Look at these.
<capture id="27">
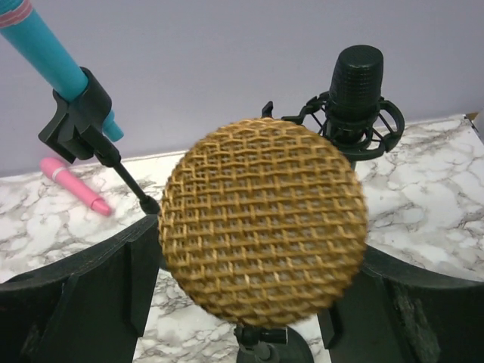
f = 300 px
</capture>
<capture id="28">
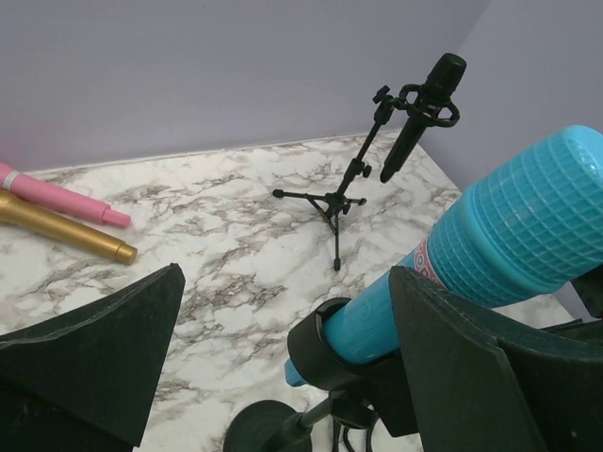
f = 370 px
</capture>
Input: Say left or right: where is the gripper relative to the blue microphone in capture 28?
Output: Left
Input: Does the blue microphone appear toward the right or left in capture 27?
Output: Left
